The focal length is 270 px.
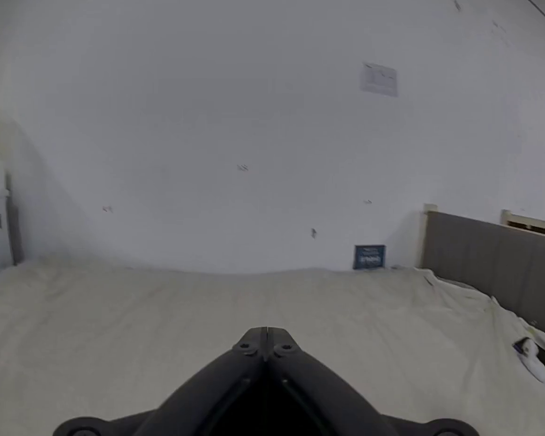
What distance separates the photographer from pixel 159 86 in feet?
3.43

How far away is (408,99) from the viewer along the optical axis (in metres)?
1.19

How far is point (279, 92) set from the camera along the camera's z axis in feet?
3.67

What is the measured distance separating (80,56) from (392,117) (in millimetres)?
1638

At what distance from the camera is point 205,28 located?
102.6 cm

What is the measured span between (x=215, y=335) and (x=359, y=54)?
136.7 centimetres

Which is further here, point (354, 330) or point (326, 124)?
point (326, 124)

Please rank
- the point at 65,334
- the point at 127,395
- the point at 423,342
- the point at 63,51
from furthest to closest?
the point at 63,51 → the point at 423,342 → the point at 65,334 → the point at 127,395

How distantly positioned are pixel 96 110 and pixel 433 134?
1735mm

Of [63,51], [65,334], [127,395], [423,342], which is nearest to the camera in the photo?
[127,395]

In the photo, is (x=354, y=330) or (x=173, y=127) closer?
(x=354, y=330)

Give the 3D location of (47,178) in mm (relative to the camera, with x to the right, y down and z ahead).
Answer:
(-1151, -198, 1026)

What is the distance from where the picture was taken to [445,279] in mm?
1009

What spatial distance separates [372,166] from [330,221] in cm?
34.1

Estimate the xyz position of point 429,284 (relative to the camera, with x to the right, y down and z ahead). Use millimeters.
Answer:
(658, 283, 972)

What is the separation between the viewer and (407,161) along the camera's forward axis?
123.7cm

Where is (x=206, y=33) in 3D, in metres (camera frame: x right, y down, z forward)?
(-0.308, -0.872, 1.032)

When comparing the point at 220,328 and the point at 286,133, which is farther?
the point at 286,133

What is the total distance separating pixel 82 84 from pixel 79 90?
0.04 meters

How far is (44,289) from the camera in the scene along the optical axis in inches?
27.55

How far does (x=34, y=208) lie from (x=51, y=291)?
669 millimetres

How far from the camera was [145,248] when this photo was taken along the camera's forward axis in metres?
1.15

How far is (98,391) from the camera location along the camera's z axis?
37.2 centimetres
